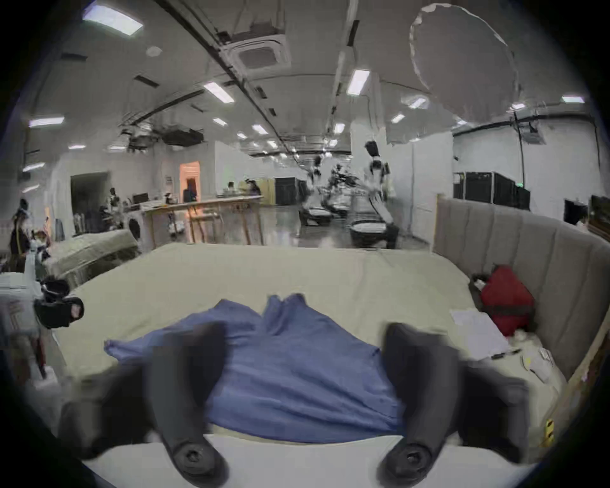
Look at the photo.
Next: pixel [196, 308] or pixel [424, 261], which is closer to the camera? pixel [196, 308]
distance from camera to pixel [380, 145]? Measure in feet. 10.6
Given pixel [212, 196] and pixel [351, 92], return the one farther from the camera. pixel [212, 196]
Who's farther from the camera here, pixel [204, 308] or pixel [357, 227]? pixel [357, 227]
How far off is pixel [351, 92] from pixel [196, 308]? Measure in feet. 16.9
